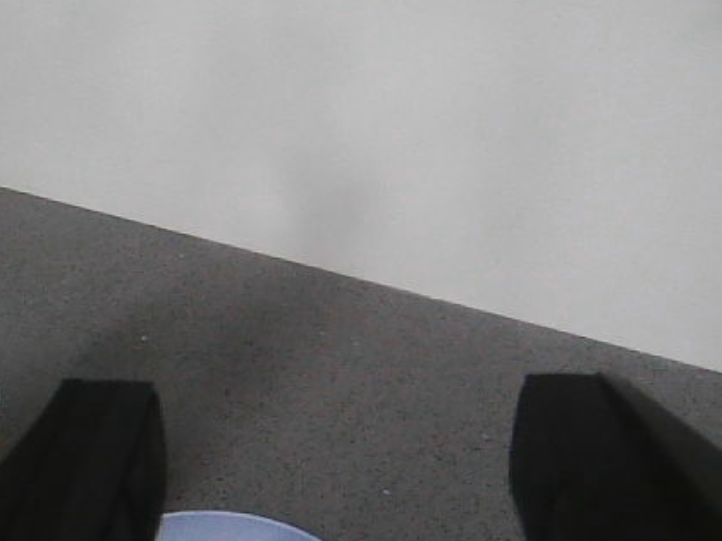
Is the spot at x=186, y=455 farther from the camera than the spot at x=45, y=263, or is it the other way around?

the spot at x=45, y=263

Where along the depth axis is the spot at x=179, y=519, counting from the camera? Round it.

roughly 0.47 m

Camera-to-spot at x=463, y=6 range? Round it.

roughly 0.59 m

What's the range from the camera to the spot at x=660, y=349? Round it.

roughly 0.65 m

